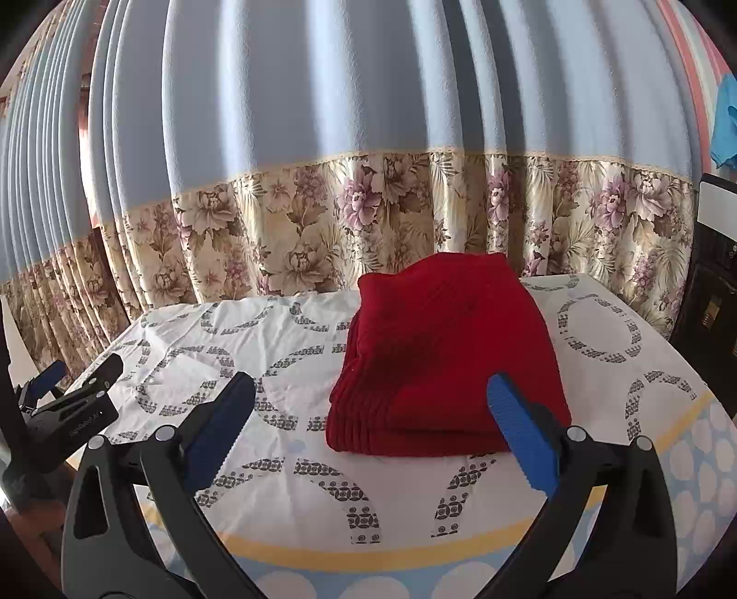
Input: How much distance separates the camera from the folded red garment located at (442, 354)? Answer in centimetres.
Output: around 24.1 cm
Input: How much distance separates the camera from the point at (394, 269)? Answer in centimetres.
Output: around 68.2 cm
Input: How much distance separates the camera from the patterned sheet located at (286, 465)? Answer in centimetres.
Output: around 21.6 cm
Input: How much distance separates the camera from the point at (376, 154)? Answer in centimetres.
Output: around 52.7 cm
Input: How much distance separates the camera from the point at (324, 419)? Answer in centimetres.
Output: around 26.5 cm
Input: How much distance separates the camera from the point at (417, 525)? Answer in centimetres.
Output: around 15.6 cm
